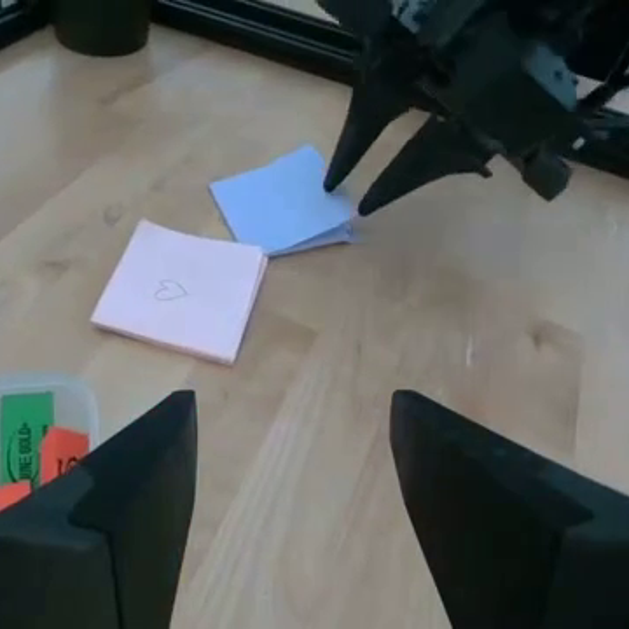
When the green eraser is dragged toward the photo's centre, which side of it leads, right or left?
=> Right
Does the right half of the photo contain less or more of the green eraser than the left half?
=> Less
